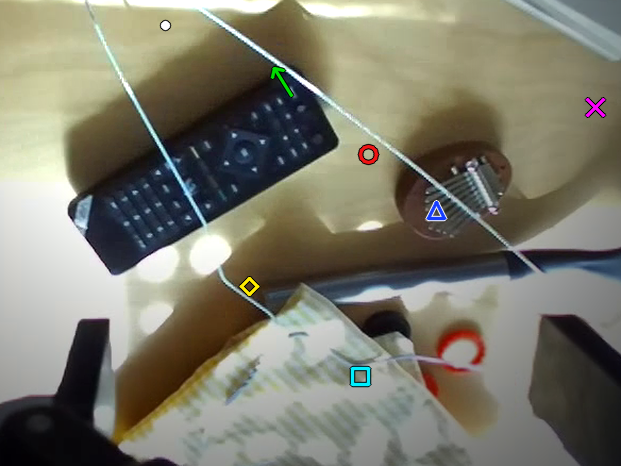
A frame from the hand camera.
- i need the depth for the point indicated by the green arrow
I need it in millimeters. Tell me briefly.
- Around 462 millimeters.
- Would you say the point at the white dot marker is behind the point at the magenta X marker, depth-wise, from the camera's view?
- no
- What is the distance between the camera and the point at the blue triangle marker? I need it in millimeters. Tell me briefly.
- It's 494 millimeters away.
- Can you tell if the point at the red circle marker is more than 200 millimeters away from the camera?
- yes
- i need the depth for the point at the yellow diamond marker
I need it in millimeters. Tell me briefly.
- I'd estimate 517 millimeters.
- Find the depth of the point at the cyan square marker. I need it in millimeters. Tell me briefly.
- 520 millimeters or so.
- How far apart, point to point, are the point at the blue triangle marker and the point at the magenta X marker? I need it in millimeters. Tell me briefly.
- My estimate is 115 millimeters.
